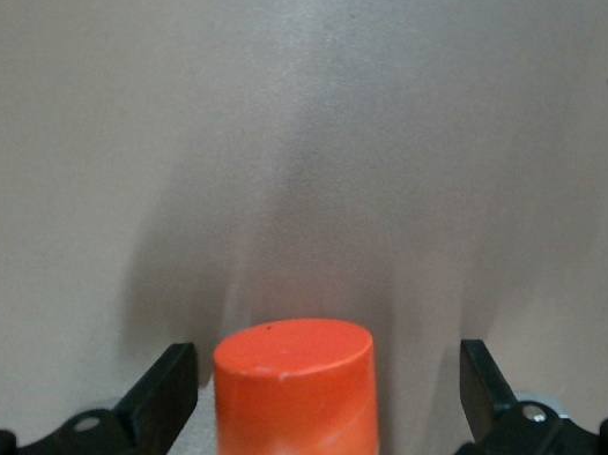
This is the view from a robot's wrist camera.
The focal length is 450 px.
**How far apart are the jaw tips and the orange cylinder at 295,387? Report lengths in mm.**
51 mm

